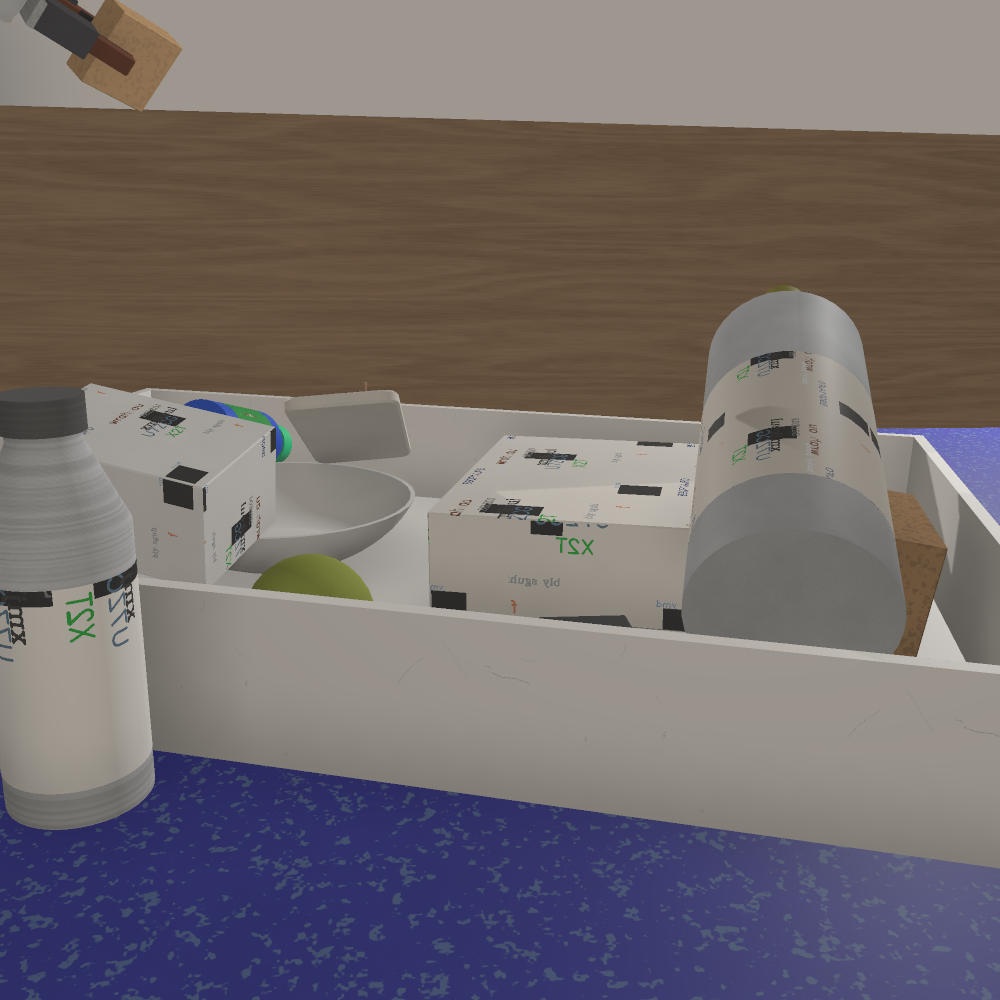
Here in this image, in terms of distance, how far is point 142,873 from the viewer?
0.352 meters

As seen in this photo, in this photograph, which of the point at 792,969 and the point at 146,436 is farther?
the point at 146,436

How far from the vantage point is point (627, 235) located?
3.783 ft

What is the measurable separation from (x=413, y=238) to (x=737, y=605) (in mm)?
807

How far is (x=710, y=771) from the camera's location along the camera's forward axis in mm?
378

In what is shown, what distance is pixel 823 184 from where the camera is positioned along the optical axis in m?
1.164

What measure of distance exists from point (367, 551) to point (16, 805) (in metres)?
0.318

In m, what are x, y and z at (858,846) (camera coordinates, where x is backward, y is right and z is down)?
(-0.373, 0.132, 0.127)

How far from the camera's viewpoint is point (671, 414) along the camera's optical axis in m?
1.219

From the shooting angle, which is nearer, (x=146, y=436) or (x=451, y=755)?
(x=451, y=755)

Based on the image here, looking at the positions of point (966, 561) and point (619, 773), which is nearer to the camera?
point (619, 773)

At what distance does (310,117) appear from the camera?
1.077 metres

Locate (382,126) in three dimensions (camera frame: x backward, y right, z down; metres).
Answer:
(-1.089, -0.126, -0.401)

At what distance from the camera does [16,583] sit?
34.8 cm

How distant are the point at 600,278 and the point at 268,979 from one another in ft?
3.161

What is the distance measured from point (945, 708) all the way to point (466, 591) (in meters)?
0.276

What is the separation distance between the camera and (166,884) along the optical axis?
0.347 metres
